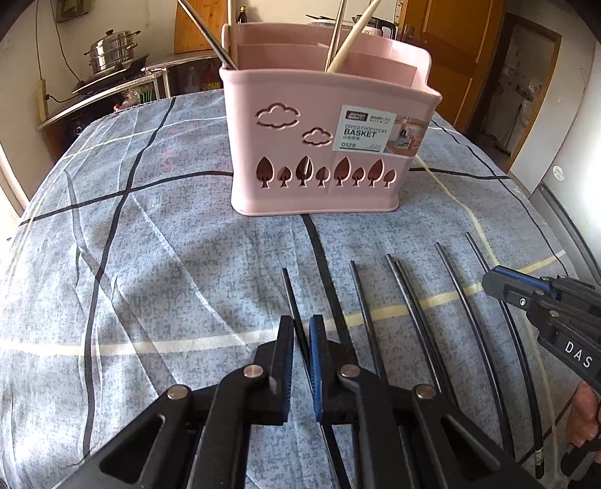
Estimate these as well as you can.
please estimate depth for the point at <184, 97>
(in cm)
36.5
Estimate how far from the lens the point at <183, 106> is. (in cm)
33.7
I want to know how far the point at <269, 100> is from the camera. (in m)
0.123
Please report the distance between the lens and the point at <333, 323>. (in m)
0.136
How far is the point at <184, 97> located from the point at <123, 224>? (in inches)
13.1
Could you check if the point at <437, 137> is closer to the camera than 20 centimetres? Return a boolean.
False
